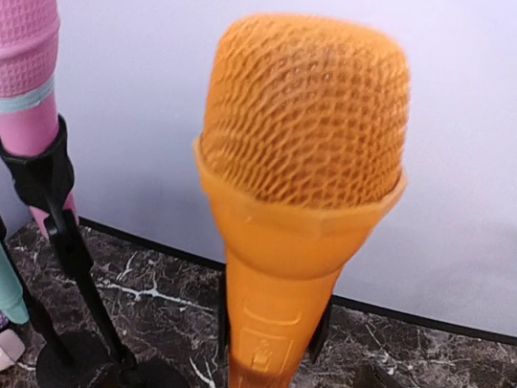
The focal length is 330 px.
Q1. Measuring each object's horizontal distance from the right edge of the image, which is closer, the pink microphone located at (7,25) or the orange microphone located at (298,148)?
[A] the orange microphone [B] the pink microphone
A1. [A] the orange microphone

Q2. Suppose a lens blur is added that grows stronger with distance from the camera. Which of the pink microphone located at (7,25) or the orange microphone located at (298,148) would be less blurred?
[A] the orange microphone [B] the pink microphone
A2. [A] the orange microphone

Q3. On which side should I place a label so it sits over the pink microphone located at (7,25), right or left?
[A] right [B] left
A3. [B] left

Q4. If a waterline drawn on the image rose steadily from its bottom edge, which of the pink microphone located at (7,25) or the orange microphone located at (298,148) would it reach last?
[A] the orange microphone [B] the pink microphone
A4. [B] the pink microphone

